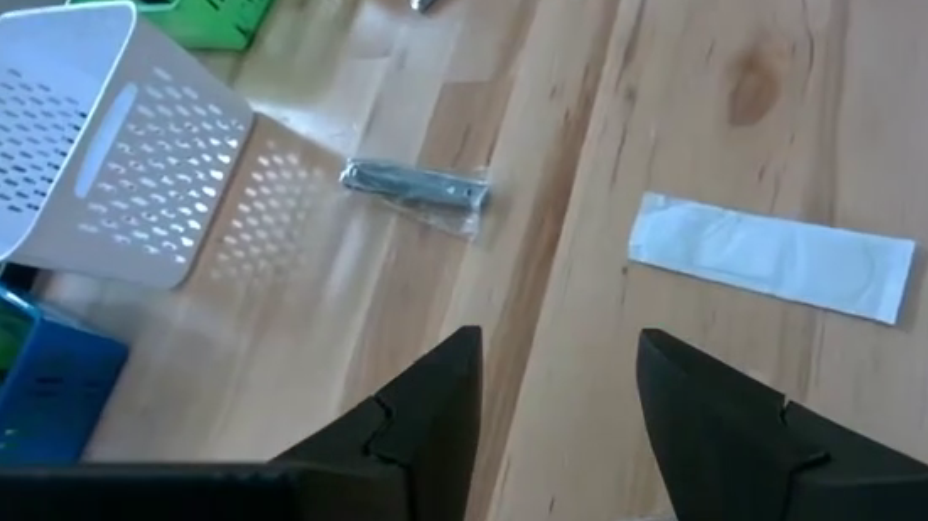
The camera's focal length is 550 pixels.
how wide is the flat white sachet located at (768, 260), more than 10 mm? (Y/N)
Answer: Y.
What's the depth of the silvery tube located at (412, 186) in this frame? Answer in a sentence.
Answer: It's roughly 259 mm from the lens.
